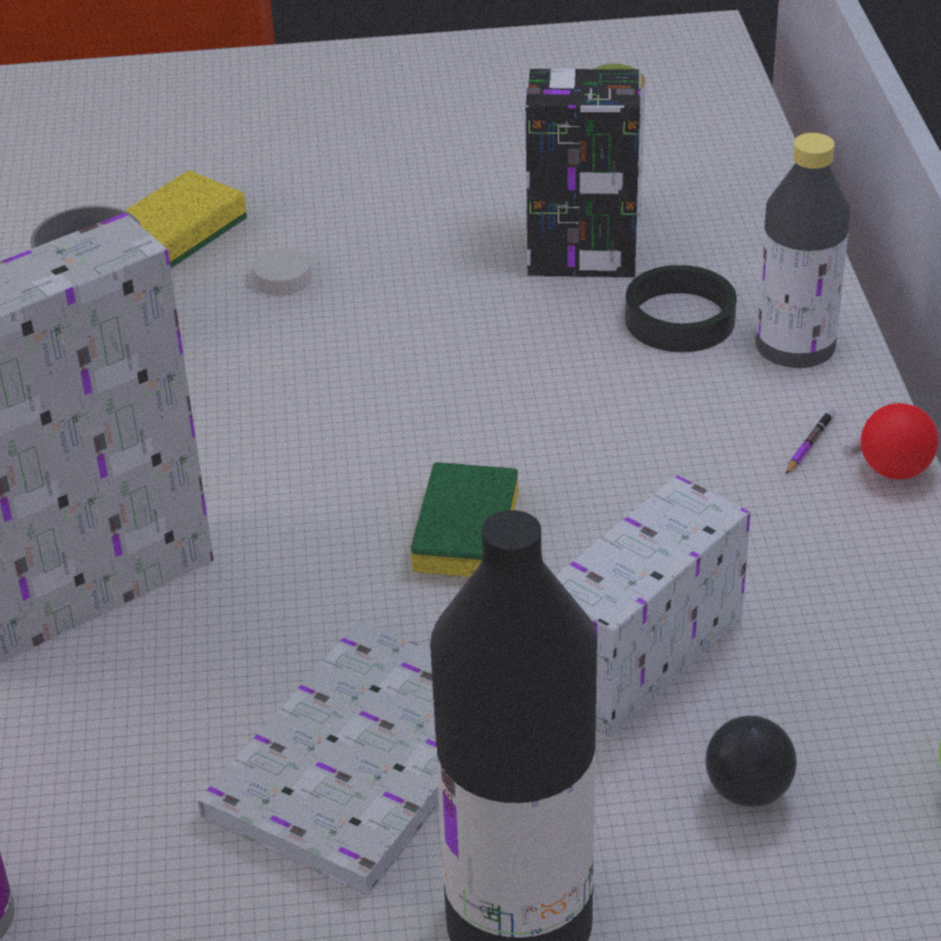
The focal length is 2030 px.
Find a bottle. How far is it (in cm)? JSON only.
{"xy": [516, 745], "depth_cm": 105.2}
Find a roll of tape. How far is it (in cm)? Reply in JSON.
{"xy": [680, 331], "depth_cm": 163.0}
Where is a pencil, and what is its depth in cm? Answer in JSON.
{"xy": [810, 438], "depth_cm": 154.3}
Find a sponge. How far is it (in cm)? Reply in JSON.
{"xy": [189, 214], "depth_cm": 177.3}
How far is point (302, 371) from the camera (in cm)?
163.8
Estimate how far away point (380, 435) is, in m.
1.572
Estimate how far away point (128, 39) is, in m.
2.282
